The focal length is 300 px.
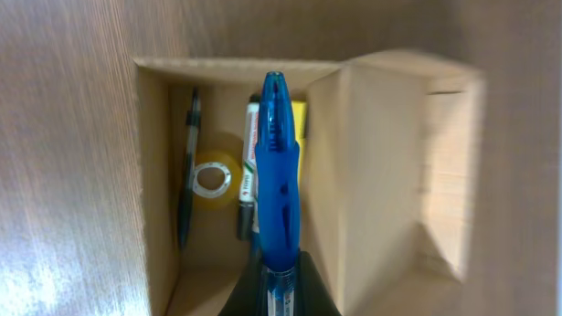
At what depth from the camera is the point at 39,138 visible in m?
0.264

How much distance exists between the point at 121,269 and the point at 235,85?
212 mm

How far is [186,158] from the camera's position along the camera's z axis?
0.893ft

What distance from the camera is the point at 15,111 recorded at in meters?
0.258

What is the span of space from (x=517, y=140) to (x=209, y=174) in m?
0.353

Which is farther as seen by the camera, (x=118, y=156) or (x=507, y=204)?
(x=507, y=204)

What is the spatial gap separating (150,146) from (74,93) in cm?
11.7

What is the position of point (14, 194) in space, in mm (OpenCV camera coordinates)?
(-241, 33, 266)

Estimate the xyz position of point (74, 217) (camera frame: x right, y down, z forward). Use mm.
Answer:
(-194, 56, 277)

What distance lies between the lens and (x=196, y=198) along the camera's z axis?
0.912 feet

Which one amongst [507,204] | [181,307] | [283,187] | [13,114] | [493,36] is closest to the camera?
[283,187]

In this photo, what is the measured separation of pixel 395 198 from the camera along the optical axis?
25.9 cm

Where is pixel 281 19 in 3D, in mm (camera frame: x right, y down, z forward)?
(0, -133, 284)

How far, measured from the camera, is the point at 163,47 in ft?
0.885

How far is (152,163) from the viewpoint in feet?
0.698

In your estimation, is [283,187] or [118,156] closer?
[283,187]

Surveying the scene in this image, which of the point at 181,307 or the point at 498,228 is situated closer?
the point at 181,307

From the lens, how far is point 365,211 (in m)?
0.231

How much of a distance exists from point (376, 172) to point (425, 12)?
0.634 feet

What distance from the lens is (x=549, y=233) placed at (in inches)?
14.49

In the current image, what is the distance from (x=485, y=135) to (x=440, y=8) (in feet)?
0.493

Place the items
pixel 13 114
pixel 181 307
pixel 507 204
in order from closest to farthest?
pixel 181 307 < pixel 13 114 < pixel 507 204

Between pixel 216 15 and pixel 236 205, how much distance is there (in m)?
0.181
